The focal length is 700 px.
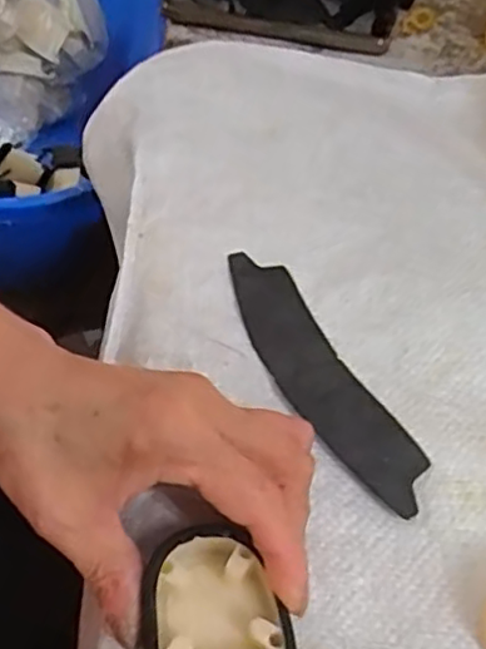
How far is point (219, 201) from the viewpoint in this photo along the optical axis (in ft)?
1.282

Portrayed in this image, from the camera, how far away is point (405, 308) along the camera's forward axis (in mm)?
340

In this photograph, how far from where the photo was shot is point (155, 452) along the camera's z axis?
0.211m

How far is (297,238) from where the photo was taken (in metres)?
0.373

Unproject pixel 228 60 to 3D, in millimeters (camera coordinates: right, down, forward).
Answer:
(-10, -162, 463)

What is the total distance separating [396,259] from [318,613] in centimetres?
18.9

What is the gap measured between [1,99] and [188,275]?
0.575 m

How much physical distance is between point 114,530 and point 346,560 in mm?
87

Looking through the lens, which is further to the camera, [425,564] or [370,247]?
[370,247]

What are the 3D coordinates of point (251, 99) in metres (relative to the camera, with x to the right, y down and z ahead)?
(0.004, -0.134, 0.449)

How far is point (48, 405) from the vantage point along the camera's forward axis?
22.2 cm

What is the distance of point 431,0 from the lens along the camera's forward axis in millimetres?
585

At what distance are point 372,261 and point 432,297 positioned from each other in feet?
0.120

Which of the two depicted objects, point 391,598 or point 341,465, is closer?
point 391,598

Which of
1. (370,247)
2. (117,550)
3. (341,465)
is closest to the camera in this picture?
(117,550)

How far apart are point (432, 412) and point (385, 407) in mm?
21

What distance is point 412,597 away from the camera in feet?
0.801

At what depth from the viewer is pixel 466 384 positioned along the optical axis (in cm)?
31.5

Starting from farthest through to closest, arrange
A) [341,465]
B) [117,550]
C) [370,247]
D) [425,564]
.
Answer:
[370,247] → [341,465] → [425,564] → [117,550]

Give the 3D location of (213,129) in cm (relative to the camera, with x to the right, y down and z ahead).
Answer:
(-1.9, -11.4, 43.8)

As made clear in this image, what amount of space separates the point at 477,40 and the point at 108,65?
1.469 feet

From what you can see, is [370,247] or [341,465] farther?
[370,247]

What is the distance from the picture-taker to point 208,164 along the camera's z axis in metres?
0.412
